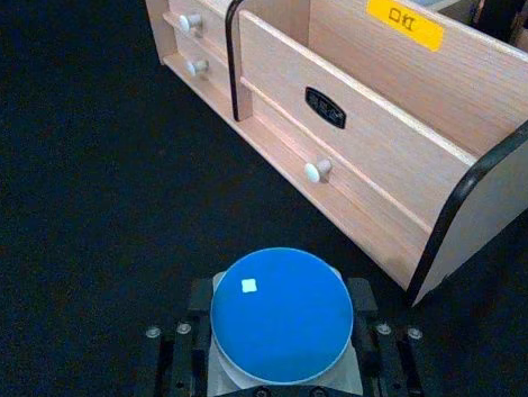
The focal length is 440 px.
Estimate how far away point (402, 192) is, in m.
0.205
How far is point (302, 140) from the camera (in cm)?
26.8
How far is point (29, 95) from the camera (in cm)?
35.7
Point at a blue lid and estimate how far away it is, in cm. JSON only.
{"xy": [281, 309], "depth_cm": 14.4}
